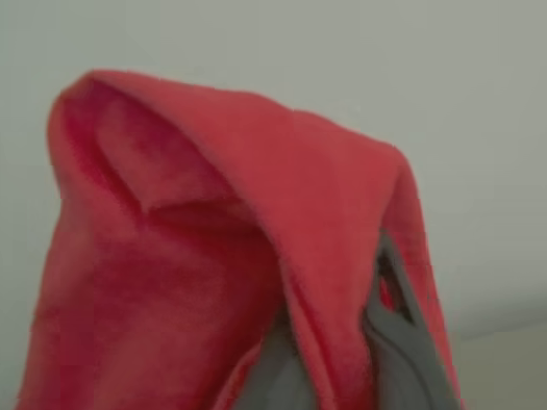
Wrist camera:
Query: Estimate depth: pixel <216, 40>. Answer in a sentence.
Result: The range from the camera to pixel <216, 40> is 38.4 cm.
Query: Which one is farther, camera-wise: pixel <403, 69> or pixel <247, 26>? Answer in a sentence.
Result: Between pixel <403, 69> and pixel <247, 26>, the more distant from the lens is pixel <403, 69>.
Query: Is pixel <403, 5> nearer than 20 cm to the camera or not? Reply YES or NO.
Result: NO
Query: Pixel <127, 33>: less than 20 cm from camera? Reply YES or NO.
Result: NO
